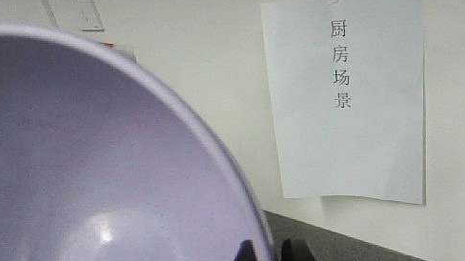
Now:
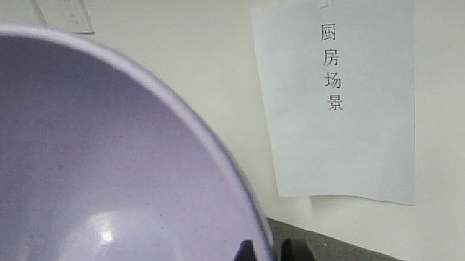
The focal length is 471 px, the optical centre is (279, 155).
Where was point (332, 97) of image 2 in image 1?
[339, 95]
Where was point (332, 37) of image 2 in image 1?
[341, 34]
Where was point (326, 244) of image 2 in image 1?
[333, 239]
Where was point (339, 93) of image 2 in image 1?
[347, 91]
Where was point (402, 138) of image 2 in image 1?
[411, 134]
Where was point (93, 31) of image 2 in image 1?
[103, 28]
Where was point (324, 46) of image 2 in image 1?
[333, 42]
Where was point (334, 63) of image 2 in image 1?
[343, 60]
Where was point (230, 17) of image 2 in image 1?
[239, 14]
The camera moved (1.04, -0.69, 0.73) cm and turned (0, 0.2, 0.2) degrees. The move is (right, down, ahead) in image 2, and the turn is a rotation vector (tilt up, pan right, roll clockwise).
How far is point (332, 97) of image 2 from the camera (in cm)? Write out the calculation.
Match in image 1: (339, 95)
Lens distortion: small
Without the rotation = (339, 95) rotated by (0, -0.2, -0.2) degrees = (337, 95)
Parallax in x = 337 - 332 = 5 px, too small to triangulate
Depth by eye ≈ 65.2 cm
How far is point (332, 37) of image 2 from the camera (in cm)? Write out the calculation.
Match in image 1: (341, 34)
Lens distortion: small
Without the rotation = (341, 34) rotated by (0, -0.2, -0.2) degrees = (339, 34)
Parallax in x = 339 - 332 = 7 px, too small to triangulate
Depth by eye ≈ 61.3 cm
